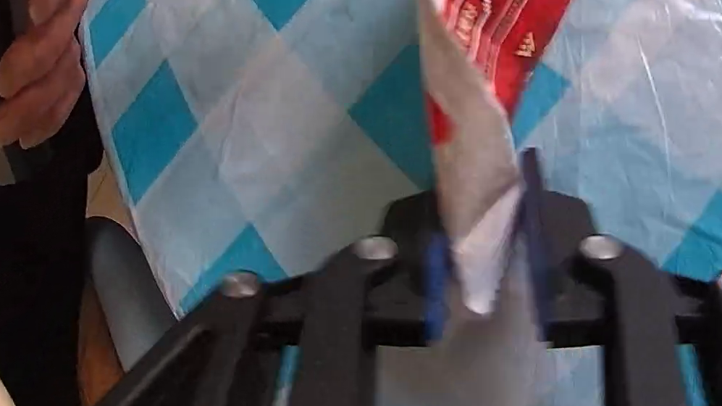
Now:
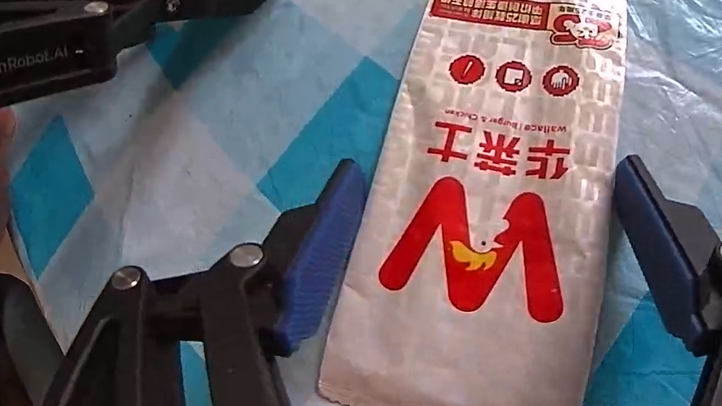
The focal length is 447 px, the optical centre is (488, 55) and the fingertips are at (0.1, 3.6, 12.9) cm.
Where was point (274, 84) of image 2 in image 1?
[367, 24]
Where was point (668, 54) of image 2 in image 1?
out of view
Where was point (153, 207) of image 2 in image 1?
[251, 131]
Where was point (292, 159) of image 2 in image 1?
[382, 88]
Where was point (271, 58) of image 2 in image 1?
[366, 2]
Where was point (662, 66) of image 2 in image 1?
out of view
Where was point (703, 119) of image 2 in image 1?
out of view
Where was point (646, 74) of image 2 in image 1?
[707, 16]
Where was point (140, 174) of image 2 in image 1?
[241, 104]
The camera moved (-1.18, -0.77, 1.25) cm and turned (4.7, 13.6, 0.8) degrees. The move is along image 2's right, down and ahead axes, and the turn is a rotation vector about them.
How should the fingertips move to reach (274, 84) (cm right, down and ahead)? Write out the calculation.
Same point in image 1: (367, 24)
Lens distortion: too large to triangulate
Depth by eye ≈ 13.9 cm
Right of the camera ≈ -7.3 cm
Down from the camera ≈ 1.0 cm
From the fingertips = (right, down, depth) - fingertips = (-7.3, 1.0, 13.9) - (0.1, 3.6, 12.9) = (-7.4, -2.6, 1.0) cm
If I closed now, would that point be between the fingertips? no
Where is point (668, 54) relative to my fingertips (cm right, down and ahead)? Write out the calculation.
Same point in image 1: out of view, so can't triangulate
Depth by eye ≈ 14.1 cm
Right of the camera ≈ 6.0 cm
Down from the camera ≈ 0.0 cm
From the fingertips = (right, down, depth) - fingertips = (6.0, 0.0, 14.1) - (0.1, 3.6, 12.9) = (5.9, -3.6, 1.2) cm
If I closed now, would that point be between the fingertips? no
